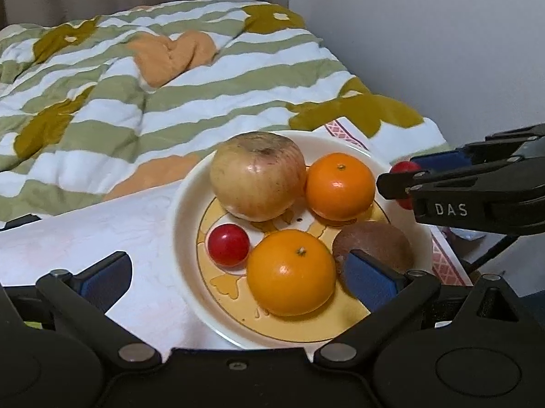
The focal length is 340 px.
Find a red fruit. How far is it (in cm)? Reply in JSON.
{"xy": [229, 245], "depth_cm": 23.5}
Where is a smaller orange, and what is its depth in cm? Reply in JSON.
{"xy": [341, 185], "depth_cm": 25.4}
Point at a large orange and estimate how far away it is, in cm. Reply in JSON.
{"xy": [290, 268], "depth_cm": 20.3}
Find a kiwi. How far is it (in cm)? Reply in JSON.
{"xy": [381, 241], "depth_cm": 22.1}
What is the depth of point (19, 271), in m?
0.245
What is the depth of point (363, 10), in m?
0.839
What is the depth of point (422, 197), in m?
0.153
